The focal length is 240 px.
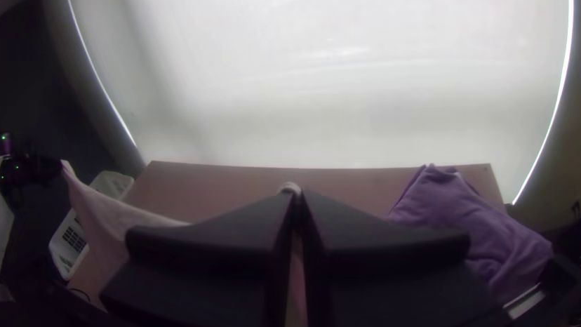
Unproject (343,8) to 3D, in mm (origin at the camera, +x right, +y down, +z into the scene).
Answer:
(122, -357, 464)

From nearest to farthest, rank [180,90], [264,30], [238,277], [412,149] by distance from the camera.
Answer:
[238,277]
[264,30]
[412,149]
[180,90]

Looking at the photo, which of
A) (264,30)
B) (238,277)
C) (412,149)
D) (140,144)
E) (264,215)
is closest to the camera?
(238,277)

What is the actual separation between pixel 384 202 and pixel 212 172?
1.743 ft

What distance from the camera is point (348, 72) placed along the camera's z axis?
576mm

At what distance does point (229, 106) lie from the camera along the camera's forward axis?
2.539 feet

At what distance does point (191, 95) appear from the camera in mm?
788

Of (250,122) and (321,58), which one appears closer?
(321,58)

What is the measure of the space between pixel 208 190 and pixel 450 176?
63.3cm

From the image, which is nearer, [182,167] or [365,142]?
[365,142]

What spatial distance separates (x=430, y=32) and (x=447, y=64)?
0.312 ft

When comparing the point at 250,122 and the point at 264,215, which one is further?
the point at 250,122

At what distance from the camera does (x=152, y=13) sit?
1.934 feet

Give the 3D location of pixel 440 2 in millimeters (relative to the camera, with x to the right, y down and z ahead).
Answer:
(337, -349, 370)

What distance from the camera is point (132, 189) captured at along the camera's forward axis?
2.682ft

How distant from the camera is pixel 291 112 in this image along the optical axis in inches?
28.23

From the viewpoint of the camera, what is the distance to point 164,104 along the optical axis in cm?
86.9

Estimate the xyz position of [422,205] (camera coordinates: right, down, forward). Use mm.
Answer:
(197, 70, 321)

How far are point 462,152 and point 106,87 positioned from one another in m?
1.588

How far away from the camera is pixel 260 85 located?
682mm

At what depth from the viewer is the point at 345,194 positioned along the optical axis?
0.562 metres

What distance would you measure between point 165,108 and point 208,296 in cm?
101.0

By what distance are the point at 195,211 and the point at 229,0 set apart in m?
0.595
